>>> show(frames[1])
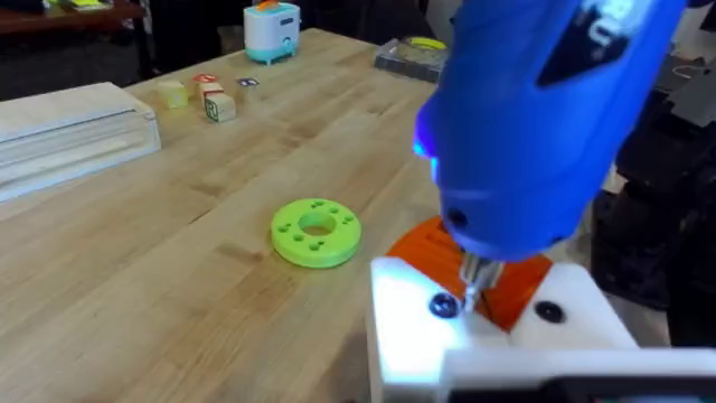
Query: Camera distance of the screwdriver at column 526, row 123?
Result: About 3.4 inches.
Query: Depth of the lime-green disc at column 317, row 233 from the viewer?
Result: About 16.5 inches.
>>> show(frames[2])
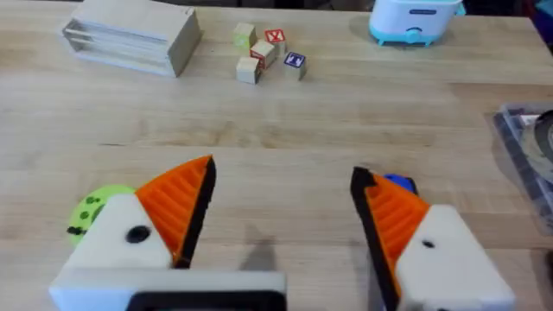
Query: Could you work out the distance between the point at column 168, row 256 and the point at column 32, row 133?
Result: About 18.6 inches.
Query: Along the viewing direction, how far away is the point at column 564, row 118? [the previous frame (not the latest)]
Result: About 3.4 inches.
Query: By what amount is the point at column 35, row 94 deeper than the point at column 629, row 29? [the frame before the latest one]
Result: About 94.8 inches.
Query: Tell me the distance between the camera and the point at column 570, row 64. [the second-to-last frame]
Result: About 3.2 inches.
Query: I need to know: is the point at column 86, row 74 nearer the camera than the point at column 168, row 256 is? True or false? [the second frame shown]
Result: False.
